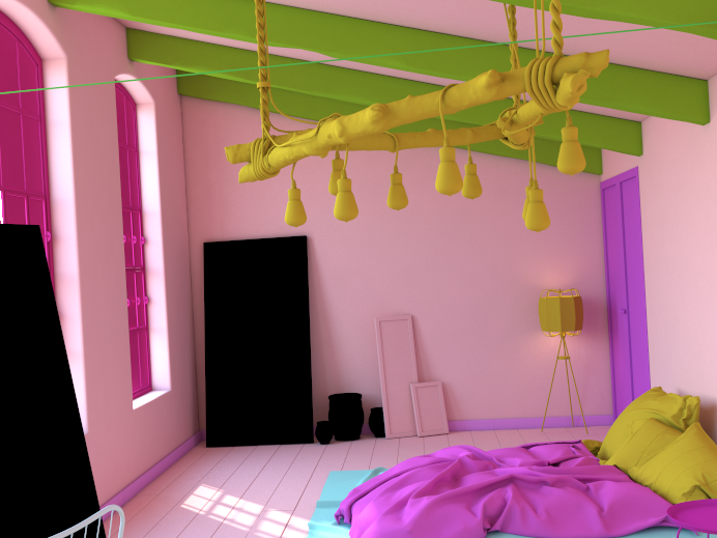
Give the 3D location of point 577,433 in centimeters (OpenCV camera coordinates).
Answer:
(224, 168, 950)

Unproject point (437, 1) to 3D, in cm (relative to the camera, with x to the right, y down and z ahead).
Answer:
(48, -161, 556)

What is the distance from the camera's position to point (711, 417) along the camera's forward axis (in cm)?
652

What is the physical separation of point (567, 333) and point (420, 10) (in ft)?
15.5

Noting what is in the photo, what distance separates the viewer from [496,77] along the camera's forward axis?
3.20 meters

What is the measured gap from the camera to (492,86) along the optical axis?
10.6 feet

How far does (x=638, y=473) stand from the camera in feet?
19.7

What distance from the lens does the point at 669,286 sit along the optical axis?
7.39m

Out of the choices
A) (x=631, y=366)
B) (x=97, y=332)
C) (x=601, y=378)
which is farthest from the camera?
(x=601, y=378)

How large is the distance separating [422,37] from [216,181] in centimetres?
437

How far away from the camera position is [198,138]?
10.1 m

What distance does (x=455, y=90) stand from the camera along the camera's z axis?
3.35m

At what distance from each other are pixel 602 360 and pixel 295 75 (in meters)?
4.47

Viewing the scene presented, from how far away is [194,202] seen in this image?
1015cm

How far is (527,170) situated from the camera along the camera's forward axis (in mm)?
9907

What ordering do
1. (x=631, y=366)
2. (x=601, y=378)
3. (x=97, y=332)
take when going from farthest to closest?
(x=601, y=378) > (x=631, y=366) > (x=97, y=332)

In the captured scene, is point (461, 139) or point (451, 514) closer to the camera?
point (461, 139)

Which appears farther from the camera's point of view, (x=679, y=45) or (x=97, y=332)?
(x=97, y=332)

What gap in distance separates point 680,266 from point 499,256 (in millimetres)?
3014

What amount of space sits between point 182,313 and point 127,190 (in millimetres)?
1596

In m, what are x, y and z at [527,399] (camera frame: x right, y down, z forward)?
(1.81, 1.40, 9.93)

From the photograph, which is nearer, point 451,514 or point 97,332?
point 451,514

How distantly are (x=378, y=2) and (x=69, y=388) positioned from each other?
3075 mm
